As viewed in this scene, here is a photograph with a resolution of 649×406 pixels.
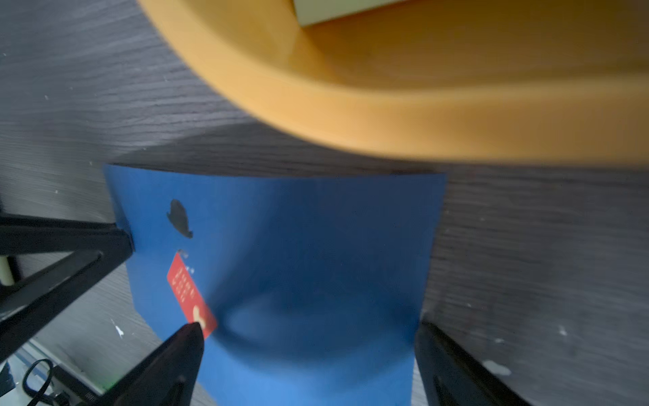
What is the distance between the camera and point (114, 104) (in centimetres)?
13.5

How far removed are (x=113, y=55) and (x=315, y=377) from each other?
192mm

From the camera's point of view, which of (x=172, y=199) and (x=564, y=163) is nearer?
(x=564, y=163)

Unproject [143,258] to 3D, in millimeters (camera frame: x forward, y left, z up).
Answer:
(144, 109, -32)

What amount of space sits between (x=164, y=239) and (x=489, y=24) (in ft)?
0.533

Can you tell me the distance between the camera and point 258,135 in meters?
0.102

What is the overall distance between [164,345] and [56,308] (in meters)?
0.086

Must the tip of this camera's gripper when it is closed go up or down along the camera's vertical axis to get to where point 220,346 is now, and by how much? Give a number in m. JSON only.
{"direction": "down", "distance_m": 0.026}

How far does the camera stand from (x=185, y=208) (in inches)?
4.53

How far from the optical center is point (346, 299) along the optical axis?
0.315ft

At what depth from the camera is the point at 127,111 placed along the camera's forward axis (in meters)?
0.132

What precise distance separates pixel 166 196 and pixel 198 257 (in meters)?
0.035

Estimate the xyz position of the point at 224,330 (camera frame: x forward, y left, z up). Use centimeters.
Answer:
(12.5, 5.0, -6.5)

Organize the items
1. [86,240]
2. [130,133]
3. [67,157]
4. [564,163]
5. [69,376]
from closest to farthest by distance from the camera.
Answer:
1. [564,163]
2. [86,240]
3. [130,133]
4. [67,157]
5. [69,376]

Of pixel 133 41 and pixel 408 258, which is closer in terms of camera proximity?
pixel 408 258

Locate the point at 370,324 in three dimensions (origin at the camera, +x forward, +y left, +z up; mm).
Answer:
(96, -23, -48)

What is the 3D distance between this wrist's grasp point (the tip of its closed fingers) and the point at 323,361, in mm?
21

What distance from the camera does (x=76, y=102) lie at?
15.0 cm

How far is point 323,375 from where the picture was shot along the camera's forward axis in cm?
10.8

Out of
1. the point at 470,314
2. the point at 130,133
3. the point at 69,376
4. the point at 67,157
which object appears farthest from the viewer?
the point at 69,376

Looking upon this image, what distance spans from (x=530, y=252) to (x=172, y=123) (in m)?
0.162

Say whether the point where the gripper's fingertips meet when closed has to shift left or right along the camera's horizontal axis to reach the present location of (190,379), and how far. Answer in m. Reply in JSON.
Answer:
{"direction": "left", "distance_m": 0.048}

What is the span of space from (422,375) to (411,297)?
0.096 feet

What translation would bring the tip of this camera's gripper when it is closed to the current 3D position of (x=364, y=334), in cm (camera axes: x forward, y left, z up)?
(0.2, -2.0, -0.2)

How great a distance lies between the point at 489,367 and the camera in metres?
0.088

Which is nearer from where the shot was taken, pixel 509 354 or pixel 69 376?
pixel 509 354

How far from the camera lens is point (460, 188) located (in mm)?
78
